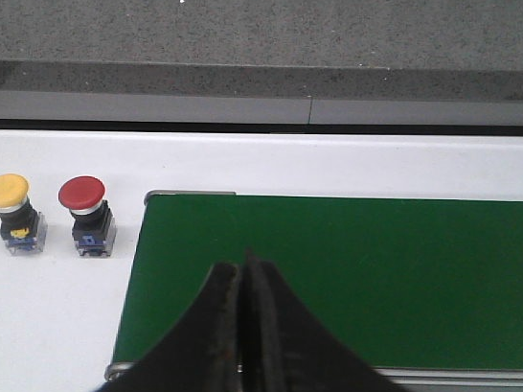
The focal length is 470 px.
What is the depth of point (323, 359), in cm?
7.3
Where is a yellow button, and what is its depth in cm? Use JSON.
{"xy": [5, 191], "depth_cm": 40.6}
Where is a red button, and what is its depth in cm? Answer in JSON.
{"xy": [81, 192], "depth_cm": 40.5}
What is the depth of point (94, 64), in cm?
51.1
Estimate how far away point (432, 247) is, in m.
0.372
